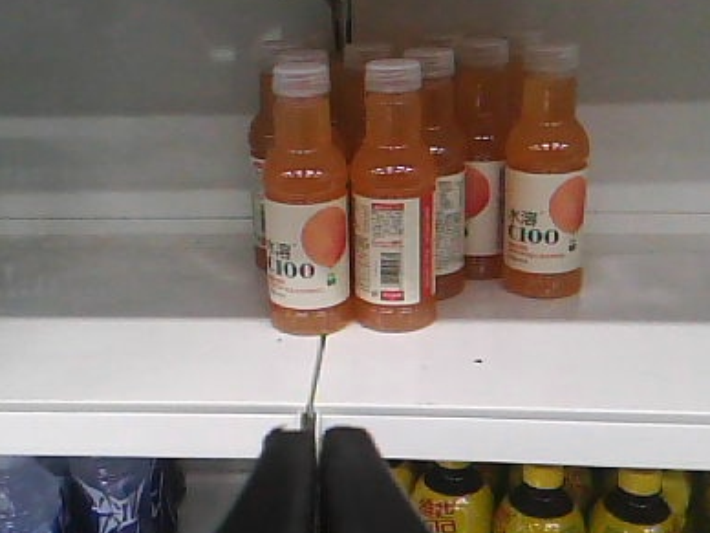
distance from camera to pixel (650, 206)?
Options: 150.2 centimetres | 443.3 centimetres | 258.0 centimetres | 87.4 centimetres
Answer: 87.4 centimetres
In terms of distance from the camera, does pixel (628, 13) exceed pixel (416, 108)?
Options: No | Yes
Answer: Yes
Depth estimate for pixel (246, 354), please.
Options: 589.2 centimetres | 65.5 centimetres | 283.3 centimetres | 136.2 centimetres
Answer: 65.5 centimetres
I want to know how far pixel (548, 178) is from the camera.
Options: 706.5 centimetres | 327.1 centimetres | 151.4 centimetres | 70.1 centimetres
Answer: 70.1 centimetres
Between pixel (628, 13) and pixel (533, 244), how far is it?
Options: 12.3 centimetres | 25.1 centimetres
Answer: 25.1 centimetres
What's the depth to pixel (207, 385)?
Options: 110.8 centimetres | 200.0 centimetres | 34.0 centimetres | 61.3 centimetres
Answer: 61.3 centimetres
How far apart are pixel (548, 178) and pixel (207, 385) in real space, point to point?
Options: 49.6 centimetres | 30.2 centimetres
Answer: 30.2 centimetres
